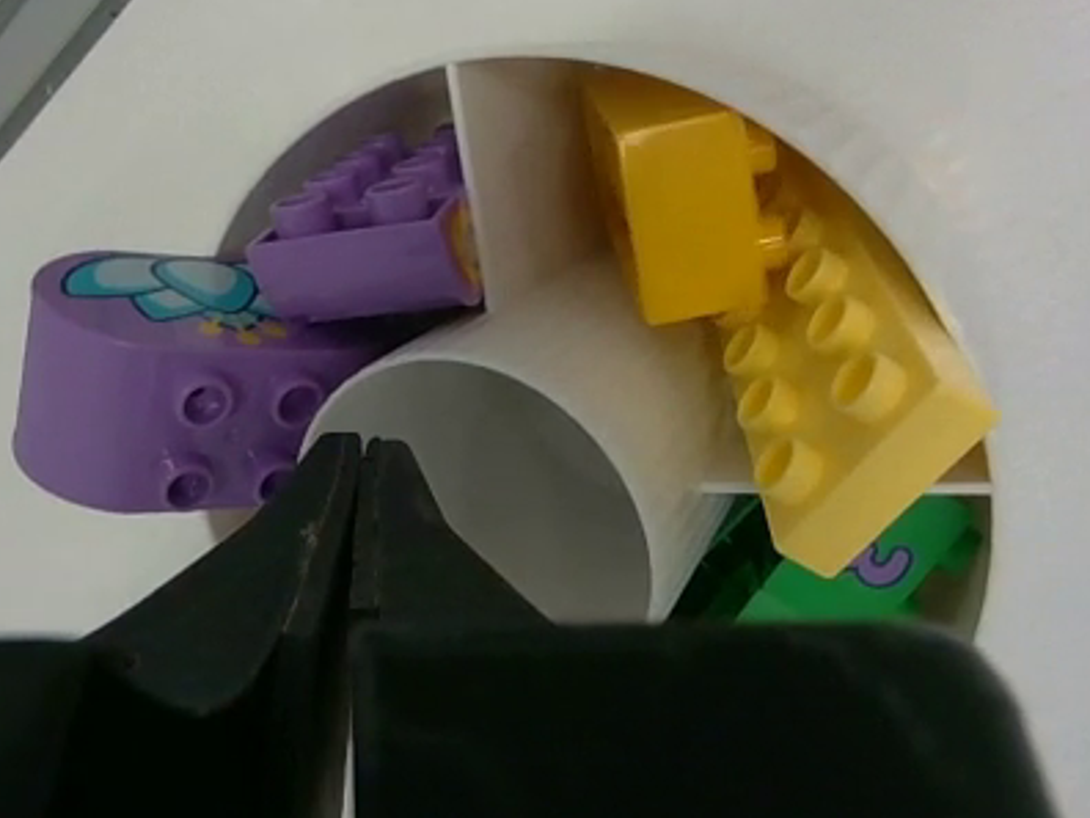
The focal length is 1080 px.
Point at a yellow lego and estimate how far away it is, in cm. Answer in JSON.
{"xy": [681, 158], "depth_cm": 16.2}
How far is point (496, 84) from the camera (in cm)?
17.2
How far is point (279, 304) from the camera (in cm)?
18.0
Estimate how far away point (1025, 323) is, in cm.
22.6
